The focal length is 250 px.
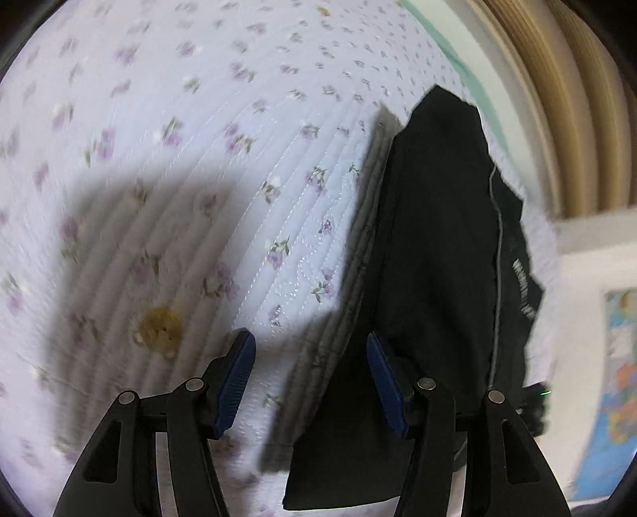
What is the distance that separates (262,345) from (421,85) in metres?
0.341

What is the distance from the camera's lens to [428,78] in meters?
0.248

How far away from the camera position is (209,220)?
0.330 ft

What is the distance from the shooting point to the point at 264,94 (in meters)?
0.119

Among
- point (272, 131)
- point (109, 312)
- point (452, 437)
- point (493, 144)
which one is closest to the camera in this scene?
point (452, 437)

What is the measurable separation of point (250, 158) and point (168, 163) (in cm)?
4.2

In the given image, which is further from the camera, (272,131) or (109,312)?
(272,131)

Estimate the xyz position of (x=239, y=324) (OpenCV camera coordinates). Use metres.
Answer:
(-0.033, 0.024, 0.105)

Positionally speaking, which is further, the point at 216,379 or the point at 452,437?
the point at 216,379

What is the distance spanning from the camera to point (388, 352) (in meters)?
0.099

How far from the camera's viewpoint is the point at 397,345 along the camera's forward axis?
12.3 cm

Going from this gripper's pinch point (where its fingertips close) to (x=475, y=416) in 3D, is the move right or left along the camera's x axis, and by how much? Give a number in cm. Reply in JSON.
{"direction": "right", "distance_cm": 5.6}

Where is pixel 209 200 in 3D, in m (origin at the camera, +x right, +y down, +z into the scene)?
(-0.047, -0.032, 0.101)

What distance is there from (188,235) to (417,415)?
0.112m

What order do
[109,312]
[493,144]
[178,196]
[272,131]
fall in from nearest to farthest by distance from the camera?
1. [109,312]
2. [178,196]
3. [272,131]
4. [493,144]

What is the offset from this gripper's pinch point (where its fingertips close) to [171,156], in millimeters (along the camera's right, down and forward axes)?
(-65, -88, -39)

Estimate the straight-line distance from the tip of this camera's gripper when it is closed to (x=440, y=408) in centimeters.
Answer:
8.1

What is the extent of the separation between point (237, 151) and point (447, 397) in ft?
0.460

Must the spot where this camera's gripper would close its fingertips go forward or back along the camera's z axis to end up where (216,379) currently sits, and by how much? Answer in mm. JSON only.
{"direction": "back", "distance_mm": 54}

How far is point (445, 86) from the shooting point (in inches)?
11.56

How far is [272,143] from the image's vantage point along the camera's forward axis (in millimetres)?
121

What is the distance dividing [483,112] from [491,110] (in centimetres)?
8.5

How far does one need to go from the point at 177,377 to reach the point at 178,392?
0.024 m

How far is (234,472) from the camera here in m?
0.088

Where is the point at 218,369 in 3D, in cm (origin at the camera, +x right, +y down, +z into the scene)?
(-3.5, 3.7, 8.2)

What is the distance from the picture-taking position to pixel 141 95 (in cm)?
7.8

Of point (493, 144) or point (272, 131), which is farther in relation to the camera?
point (493, 144)
